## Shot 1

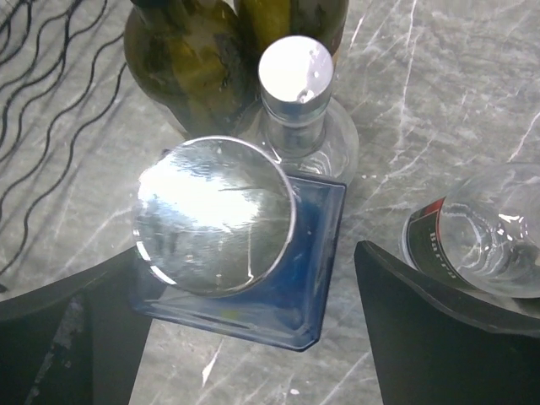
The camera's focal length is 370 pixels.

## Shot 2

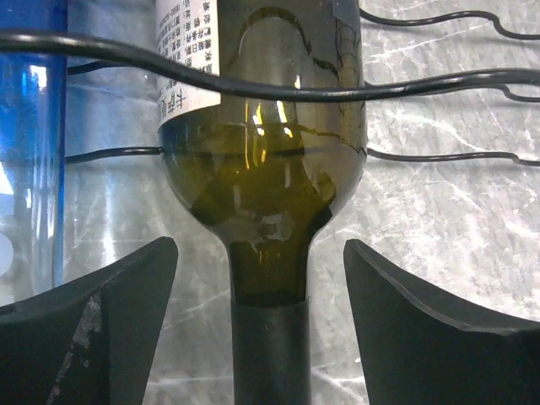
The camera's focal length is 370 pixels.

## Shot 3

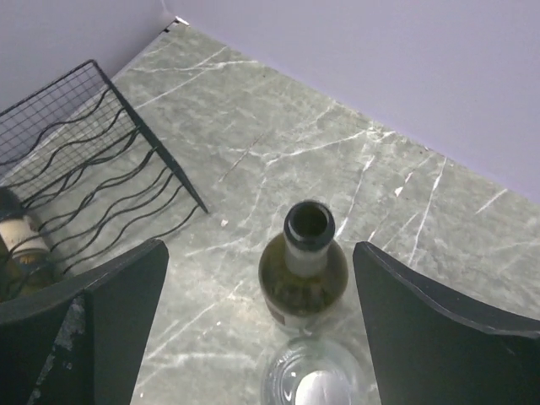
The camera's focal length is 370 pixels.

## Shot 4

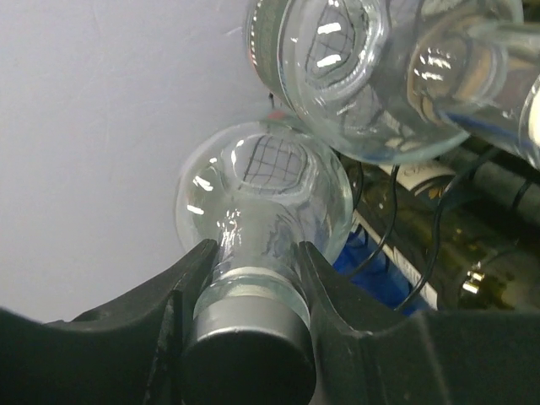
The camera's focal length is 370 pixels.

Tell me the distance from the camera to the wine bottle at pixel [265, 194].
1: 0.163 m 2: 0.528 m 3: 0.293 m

1

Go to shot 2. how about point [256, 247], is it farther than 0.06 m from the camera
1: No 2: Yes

2

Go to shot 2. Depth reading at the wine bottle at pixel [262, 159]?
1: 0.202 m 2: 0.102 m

2

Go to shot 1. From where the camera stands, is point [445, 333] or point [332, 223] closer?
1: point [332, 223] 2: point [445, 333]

2

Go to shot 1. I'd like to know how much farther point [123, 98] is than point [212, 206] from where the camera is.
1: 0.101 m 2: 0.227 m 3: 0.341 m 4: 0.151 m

3

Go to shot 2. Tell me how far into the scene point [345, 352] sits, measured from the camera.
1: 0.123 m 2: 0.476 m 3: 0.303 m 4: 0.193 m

4

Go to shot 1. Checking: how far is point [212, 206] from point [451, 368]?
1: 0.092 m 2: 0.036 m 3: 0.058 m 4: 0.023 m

3

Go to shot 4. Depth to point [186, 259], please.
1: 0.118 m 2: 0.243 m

1

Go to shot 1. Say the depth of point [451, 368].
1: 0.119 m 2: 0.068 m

2

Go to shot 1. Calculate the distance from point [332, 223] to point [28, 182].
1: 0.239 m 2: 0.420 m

2

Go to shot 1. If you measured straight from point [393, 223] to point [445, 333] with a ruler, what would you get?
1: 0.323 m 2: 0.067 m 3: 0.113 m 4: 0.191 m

1

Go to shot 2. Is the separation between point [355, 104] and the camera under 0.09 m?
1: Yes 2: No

2

